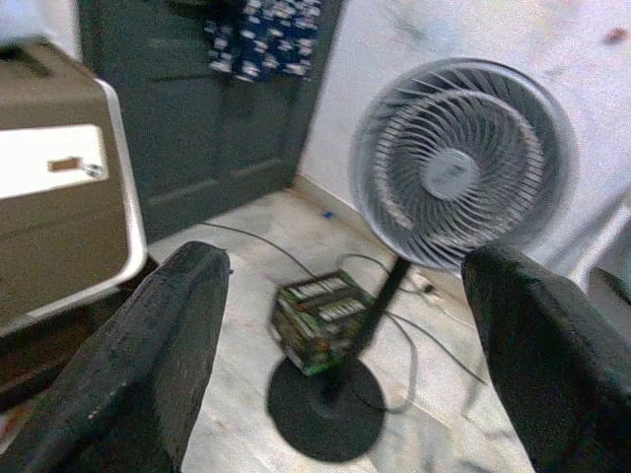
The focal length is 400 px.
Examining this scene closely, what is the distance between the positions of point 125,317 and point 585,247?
1.287 meters

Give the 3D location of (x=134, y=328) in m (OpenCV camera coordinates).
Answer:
(-0.028, 0.015, 0.063)

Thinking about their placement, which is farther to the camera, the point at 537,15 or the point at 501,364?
the point at 537,15

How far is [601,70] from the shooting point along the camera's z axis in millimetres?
953

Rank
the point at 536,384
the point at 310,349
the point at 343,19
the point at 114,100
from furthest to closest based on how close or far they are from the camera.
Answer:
the point at 343,19, the point at 310,349, the point at 114,100, the point at 536,384

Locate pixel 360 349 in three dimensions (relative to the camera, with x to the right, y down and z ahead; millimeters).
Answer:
(93, 237, 824)

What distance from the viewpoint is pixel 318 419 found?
89.4 centimetres

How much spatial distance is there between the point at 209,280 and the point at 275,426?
89.7 centimetres

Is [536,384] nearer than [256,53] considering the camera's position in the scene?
Yes

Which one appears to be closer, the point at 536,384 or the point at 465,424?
the point at 536,384

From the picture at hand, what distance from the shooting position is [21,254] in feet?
1.159

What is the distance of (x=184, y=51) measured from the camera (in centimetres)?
94.3

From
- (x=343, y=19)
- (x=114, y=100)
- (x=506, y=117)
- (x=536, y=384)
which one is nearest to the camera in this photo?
(x=536, y=384)

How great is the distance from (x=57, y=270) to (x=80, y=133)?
0.131m

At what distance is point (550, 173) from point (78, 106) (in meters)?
0.488

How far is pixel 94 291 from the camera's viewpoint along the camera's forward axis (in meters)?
0.421

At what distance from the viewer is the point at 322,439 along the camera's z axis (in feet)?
2.836

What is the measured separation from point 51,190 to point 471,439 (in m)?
0.998

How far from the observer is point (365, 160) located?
53.5cm

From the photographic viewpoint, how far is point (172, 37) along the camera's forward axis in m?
0.902

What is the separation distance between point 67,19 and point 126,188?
54.5 centimetres

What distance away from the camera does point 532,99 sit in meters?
0.445

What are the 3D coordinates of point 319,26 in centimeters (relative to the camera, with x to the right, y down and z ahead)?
(1.6, -63.6, 122.8)
